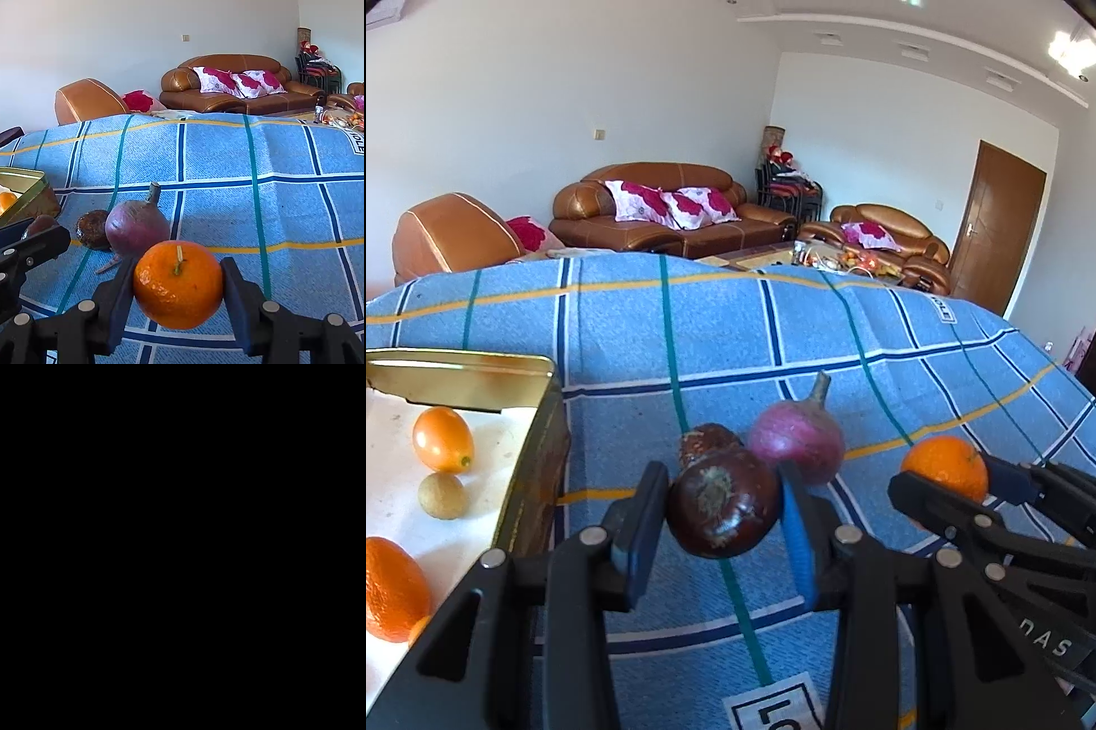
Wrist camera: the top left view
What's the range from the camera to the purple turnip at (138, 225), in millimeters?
about 168 millimeters
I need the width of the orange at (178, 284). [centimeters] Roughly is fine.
about 4 centimeters
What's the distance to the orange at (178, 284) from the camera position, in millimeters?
about 91 millimeters
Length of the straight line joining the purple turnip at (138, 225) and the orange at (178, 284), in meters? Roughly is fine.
about 0.08 meters
